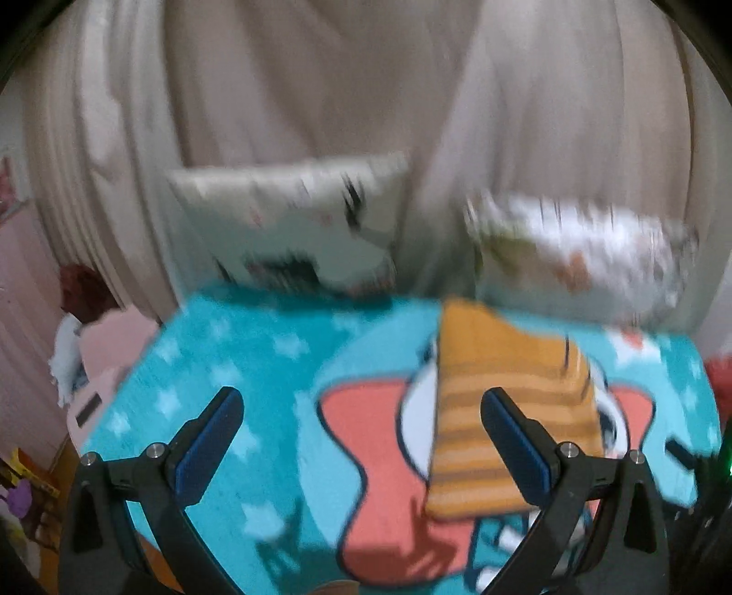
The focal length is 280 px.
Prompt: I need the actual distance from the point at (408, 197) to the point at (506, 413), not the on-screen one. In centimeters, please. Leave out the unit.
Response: 40.0

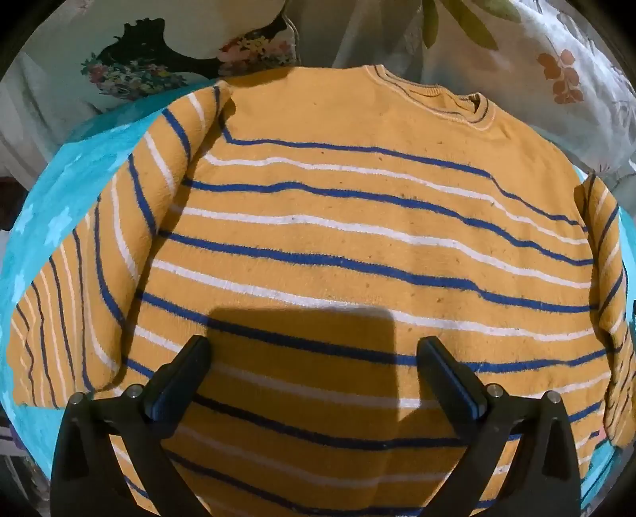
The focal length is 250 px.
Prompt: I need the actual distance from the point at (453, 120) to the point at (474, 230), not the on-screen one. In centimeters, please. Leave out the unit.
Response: 12.2

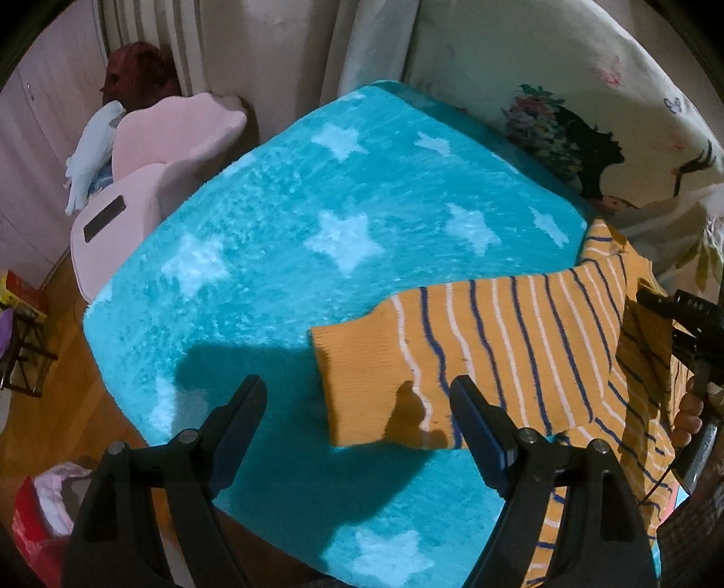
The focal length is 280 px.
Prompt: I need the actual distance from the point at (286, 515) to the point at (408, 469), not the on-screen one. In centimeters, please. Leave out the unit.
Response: 8.2

